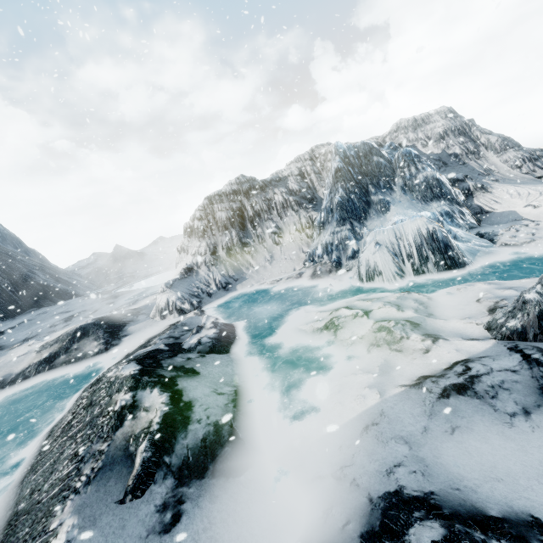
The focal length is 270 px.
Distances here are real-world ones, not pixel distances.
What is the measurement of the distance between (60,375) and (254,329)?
6360 mm

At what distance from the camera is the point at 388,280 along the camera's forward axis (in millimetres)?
7941

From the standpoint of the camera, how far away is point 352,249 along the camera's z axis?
34.4 ft

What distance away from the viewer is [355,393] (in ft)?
13.7

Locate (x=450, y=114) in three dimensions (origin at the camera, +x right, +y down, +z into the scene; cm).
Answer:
(1007, -883, 1531)

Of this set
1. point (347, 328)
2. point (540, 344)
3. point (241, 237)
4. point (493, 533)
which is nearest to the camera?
point (493, 533)

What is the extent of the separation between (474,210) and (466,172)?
11.5ft

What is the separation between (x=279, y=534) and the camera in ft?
9.28

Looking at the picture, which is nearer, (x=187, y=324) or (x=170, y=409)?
(x=170, y=409)

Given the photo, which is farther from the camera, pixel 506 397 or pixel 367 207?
pixel 367 207

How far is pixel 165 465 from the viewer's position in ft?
11.7

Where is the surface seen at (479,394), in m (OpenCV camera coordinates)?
(2.60, 1.53, 3.39)

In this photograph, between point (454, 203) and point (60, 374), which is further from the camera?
point (454, 203)

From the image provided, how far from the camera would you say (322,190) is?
636 inches

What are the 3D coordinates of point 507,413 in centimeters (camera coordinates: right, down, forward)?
(272, 163, 312)

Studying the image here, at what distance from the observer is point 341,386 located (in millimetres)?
4473

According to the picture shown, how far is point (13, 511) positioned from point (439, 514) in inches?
213

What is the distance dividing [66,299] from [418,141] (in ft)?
99.9

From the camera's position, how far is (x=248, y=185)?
51.8 ft

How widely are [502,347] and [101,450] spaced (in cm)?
606

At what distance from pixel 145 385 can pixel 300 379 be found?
282 centimetres

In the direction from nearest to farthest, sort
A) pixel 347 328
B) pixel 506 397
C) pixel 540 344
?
pixel 506 397, pixel 540 344, pixel 347 328

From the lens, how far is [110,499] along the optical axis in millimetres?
3291
